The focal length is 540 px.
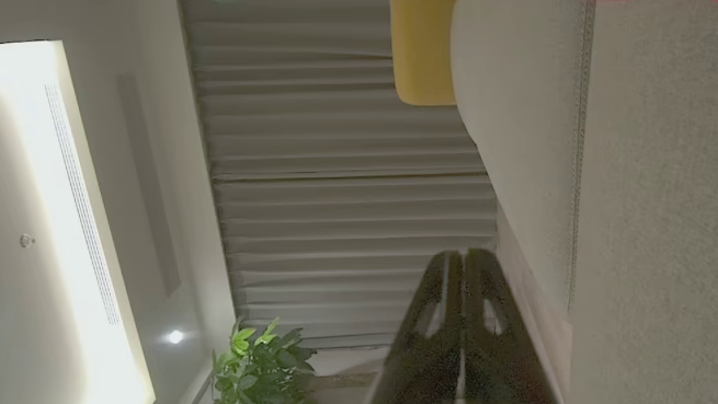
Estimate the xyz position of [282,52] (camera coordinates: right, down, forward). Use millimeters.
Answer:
(-490, -993, 3765)

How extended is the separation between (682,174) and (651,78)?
0.191ft

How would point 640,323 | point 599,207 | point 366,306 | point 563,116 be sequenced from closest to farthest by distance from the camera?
point 640,323
point 599,207
point 563,116
point 366,306

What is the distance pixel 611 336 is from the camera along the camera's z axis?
0.300m

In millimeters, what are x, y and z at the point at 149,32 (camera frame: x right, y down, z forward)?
(-1283, -1058, 3681)

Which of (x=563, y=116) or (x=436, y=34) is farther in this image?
(x=436, y=34)

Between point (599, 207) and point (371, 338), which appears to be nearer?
point (599, 207)

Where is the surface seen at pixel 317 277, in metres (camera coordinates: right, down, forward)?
(-0.310, 0.587, 4.280)

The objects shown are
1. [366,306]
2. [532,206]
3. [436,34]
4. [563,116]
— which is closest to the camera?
[563,116]

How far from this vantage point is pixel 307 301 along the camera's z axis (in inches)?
171.21

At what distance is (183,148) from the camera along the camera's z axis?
3912mm

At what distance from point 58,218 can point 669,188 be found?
3038 millimetres

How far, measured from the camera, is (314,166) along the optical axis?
4.001 m

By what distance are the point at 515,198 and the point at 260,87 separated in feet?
10.748

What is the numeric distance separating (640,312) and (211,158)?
3993mm

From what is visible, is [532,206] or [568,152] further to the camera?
[532,206]

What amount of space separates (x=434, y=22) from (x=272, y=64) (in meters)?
1.428

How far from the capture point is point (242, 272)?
4322 millimetres

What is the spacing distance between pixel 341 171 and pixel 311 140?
11.62 inches

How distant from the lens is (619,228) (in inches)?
11.23

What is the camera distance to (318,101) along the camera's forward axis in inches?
151.43

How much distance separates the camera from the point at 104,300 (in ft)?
10.020

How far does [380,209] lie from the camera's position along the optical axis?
4060mm
